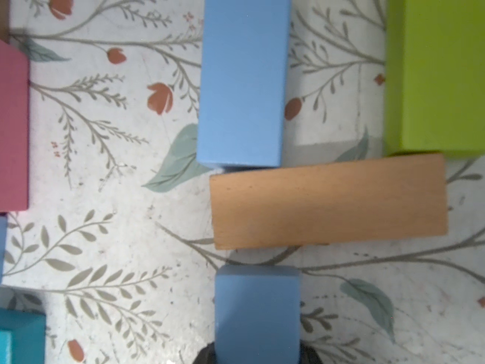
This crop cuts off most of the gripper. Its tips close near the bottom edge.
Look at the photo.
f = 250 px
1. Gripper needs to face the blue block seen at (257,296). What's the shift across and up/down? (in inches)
left 0.1 inches, up 1.2 inches
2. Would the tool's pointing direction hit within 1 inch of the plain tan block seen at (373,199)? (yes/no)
no
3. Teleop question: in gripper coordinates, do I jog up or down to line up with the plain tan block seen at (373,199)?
up
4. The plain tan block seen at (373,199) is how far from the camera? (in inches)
3.1 inches
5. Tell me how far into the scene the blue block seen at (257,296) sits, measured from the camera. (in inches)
3.3 inches
